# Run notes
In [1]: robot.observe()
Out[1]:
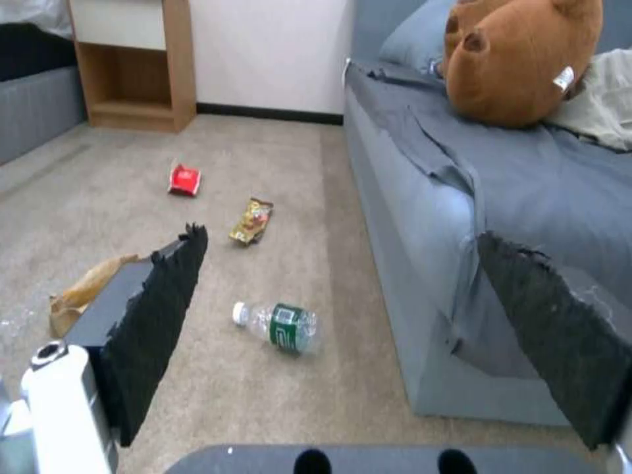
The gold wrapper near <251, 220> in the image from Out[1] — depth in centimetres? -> Around 94.3 cm.
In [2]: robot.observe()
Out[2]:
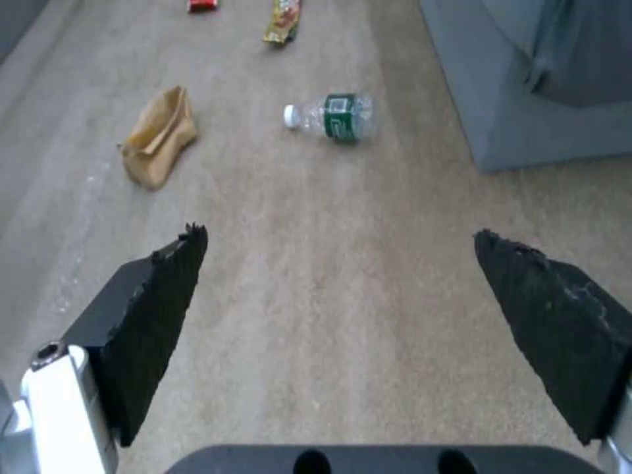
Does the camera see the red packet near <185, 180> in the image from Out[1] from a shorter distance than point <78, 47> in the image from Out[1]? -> Yes
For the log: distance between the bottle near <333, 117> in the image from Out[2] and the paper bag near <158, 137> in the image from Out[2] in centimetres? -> My estimate is 34.5 cm.
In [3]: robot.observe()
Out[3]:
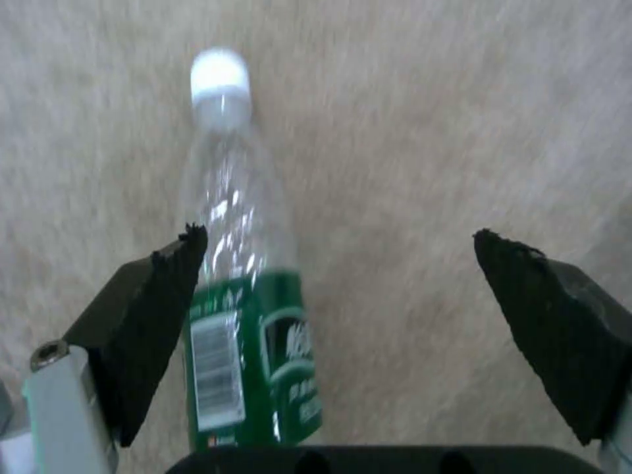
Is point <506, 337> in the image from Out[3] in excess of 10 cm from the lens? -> Yes
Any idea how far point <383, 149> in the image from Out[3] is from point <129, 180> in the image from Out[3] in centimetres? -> Just about 15.5 cm.
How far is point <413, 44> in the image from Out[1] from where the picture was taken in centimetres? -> I'd estimate 119.1 cm.
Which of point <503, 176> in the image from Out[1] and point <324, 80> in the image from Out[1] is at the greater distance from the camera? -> Point <324, 80> in the image from Out[1], it's more distant.
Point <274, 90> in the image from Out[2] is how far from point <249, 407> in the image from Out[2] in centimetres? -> About 51.1 cm.
